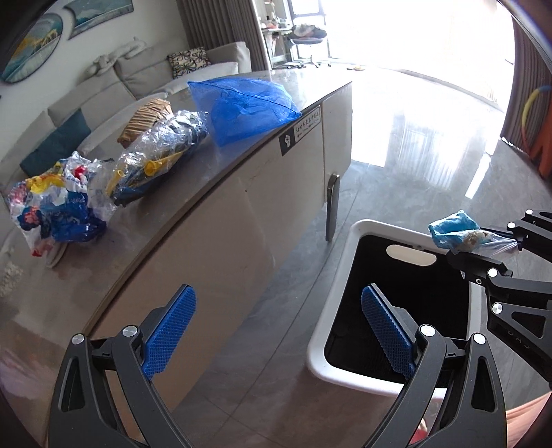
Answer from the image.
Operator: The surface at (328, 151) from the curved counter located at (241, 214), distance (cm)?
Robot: roughly 23.5 centimetres
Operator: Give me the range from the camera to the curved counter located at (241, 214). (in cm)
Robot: roughly 22.3 centimetres
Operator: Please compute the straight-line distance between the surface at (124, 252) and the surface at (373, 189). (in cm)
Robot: roughly 74.5 centimetres
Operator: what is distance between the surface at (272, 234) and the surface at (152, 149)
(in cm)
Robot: roughly 19.6 centimetres
